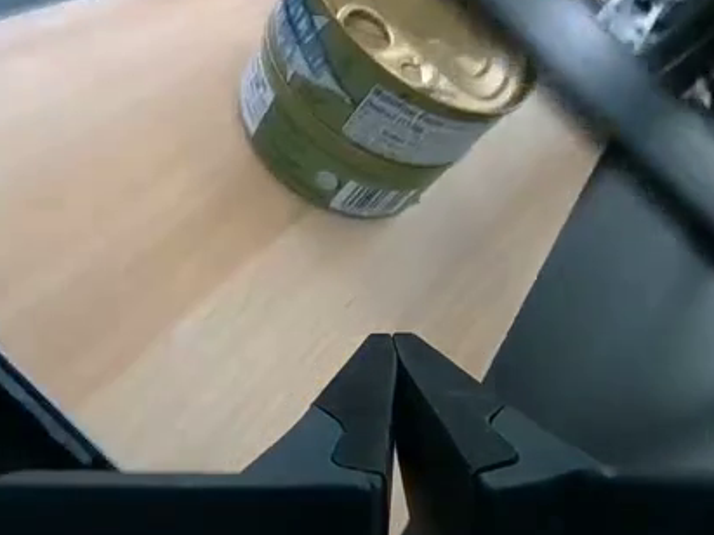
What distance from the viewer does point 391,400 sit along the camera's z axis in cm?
7.7

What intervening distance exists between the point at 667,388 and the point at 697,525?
1.116 feet

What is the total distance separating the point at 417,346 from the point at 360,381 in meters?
0.02

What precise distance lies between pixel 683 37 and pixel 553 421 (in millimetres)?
412

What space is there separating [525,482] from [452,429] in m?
0.01

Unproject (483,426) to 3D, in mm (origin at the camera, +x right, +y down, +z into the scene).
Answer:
(15, 19, 69)

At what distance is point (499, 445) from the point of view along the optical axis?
0.212ft

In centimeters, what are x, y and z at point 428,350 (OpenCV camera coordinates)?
(1.2, 1.4, 9.7)

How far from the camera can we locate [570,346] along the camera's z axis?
0.993 ft

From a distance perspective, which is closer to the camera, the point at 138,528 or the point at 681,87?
the point at 138,528

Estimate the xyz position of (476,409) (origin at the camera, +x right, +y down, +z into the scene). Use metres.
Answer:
(0.016, 0.019, 0.074)

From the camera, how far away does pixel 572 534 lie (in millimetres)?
41

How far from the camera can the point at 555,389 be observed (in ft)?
0.92

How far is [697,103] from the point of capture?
564 mm

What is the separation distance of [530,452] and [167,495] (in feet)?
0.14

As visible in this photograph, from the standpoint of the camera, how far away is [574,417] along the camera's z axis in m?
0.28

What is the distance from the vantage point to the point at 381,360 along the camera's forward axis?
91 mm

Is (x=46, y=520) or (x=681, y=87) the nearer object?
(x=46, y=520)

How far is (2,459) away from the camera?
0.504 ft

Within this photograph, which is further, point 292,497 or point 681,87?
point 681,87
